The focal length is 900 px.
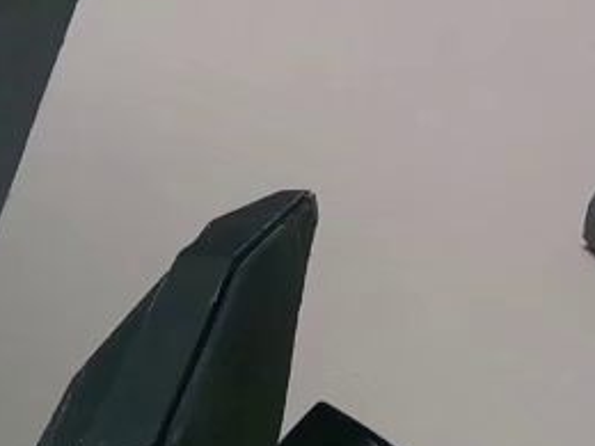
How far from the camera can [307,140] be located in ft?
0.859

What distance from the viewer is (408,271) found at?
22.8 centimetres

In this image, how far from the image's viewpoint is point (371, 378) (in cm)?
20.7

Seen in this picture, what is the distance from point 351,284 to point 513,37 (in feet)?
0.403

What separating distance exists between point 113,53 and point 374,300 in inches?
4.83

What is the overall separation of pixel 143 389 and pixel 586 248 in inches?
6.82

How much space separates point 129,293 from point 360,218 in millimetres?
61

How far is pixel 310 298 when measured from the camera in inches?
8.76

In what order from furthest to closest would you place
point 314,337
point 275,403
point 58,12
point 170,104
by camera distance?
point 58,12 > point 170,104 > point 314,337 > point 275,403

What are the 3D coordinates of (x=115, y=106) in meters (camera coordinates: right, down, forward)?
(-0.052, -0.034, 0.271)

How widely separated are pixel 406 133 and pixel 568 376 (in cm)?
9.0

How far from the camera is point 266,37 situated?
0.296 meters

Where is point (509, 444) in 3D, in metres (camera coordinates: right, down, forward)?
(0.046, 0.048, 0.194)

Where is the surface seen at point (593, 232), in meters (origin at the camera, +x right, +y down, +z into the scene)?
(0.077, 0.003, 0.226)

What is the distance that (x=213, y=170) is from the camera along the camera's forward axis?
0.253 metres

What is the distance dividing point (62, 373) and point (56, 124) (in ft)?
0.274

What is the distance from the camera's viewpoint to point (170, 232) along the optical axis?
0.238m

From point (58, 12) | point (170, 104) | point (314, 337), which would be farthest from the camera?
point (58, 12)

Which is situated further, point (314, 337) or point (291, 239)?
point (314, 337)

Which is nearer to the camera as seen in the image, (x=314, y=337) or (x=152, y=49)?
(x=314, y=337)

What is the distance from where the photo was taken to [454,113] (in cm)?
27.1

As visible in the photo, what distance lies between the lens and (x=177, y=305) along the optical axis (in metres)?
0.097

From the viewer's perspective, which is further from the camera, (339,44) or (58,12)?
(58,12)
